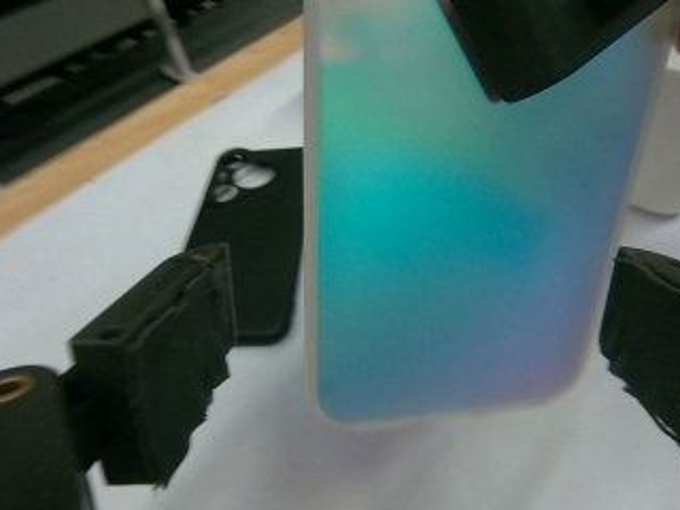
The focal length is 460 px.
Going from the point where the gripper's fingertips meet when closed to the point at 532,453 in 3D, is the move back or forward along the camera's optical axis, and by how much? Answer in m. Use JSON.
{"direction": "forward", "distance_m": 0.085}

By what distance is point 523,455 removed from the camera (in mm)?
197

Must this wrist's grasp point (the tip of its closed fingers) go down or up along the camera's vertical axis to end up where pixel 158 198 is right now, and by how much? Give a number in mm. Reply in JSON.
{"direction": "up", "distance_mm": 49}

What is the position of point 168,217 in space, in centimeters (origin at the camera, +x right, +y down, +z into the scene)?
(-12.0, -2.6, 33.7)

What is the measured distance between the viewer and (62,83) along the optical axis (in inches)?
75.45

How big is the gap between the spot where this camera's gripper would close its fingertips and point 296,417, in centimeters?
14.0

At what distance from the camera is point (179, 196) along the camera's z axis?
0.350 meters

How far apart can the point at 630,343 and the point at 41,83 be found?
91.95 inches

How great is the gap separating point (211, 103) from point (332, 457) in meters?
0.379

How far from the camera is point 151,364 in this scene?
71 mm

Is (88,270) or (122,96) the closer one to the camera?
(88,270)

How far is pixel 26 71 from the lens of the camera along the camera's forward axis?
4.768 feet

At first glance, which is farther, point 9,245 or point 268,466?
point 9,245

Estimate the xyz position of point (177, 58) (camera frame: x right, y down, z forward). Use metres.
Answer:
(-0.583, -0.711, 1.711)

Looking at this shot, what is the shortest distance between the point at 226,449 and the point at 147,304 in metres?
0.168

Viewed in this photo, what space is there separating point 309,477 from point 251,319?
87 millimetres

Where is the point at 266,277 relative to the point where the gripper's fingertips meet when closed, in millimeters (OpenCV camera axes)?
(-61, 5, 161)

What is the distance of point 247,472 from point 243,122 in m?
0.289

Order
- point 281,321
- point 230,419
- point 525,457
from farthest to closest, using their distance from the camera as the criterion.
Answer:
point 281,321, point 230,419, point 525,457

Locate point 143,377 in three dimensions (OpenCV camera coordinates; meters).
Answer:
(-0.028, 0.018, 0.069)

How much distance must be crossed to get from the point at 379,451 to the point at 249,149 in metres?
0.238

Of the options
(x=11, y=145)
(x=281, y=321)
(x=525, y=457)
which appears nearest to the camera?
(x=525, y=457)

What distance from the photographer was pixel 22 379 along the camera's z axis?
0.067 metres

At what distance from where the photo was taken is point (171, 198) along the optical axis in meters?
0.351

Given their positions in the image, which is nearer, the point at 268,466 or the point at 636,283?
the point at 636,283

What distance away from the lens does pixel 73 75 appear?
1950 millimetres

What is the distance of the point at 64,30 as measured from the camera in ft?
4.827
